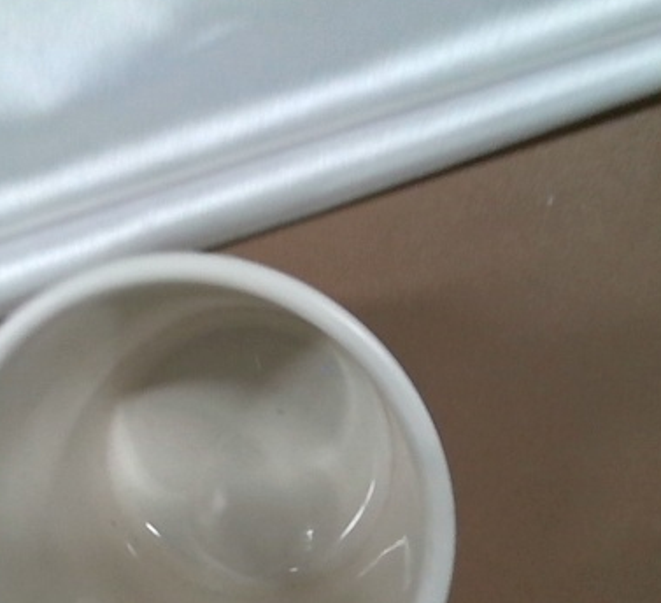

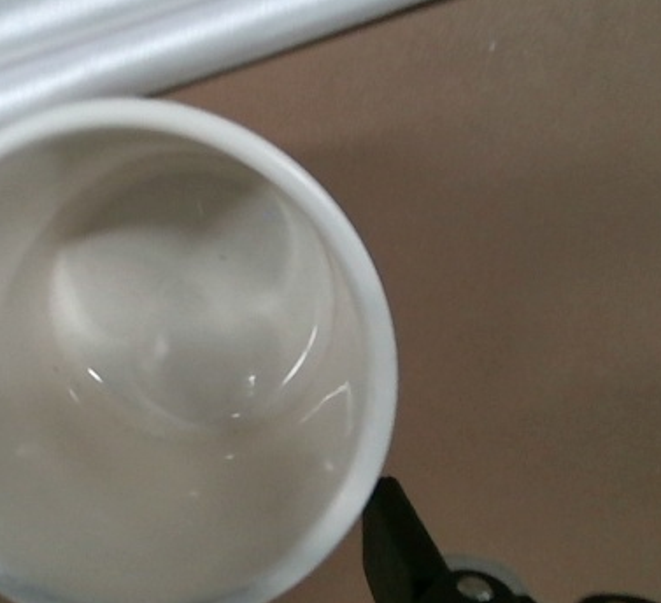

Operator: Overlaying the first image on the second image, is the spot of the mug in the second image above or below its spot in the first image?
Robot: Above.
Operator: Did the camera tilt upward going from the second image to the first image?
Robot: Yes.
